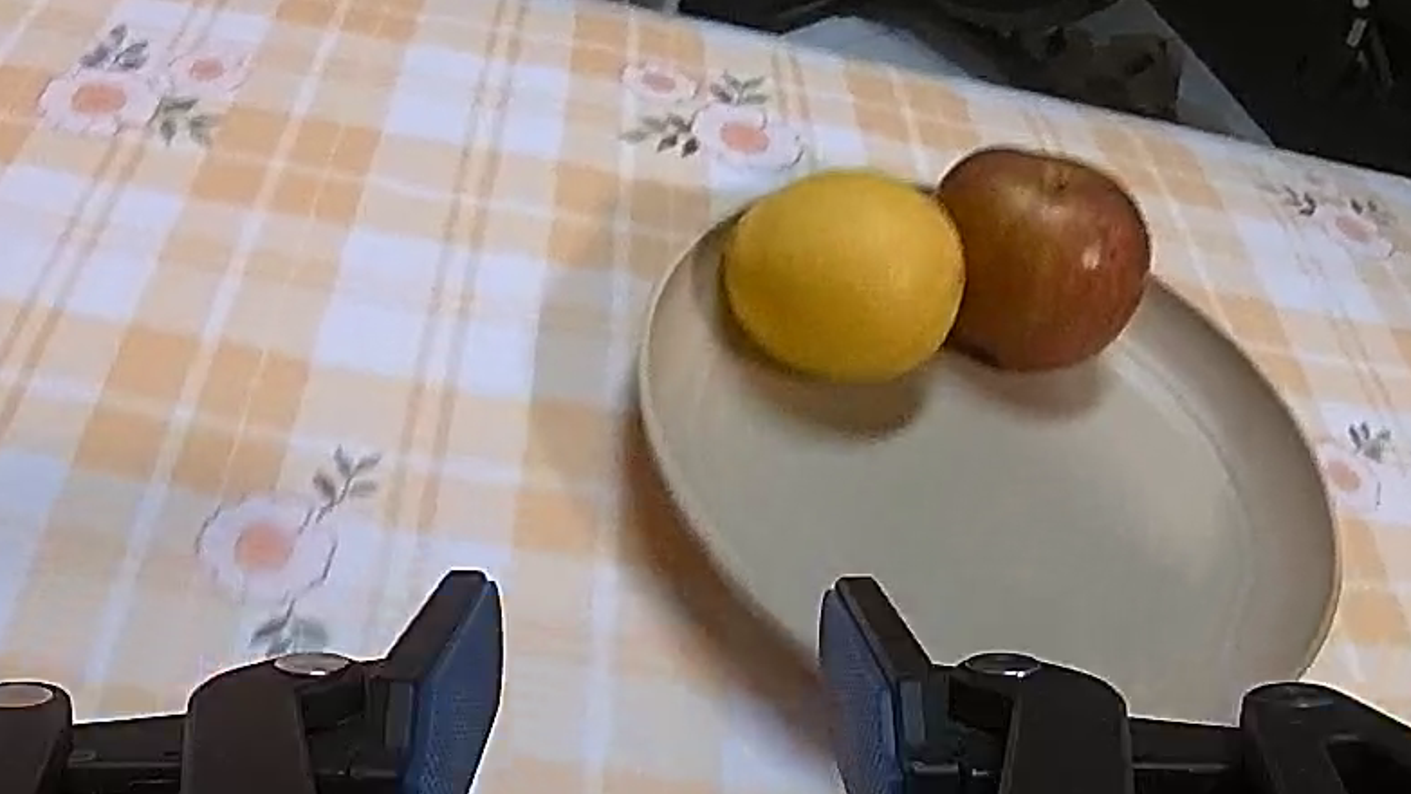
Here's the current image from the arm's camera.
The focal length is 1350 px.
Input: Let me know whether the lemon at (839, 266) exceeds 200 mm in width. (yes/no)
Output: no
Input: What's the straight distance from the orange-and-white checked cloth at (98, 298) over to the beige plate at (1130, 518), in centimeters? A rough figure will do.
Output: 28 cm
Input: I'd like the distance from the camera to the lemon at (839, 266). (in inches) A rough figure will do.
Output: 13 in
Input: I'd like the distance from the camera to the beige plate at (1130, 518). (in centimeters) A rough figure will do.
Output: 35 cm
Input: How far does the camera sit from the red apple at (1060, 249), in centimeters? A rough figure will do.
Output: 36 cm
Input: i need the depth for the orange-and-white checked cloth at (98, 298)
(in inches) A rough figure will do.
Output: 13 in
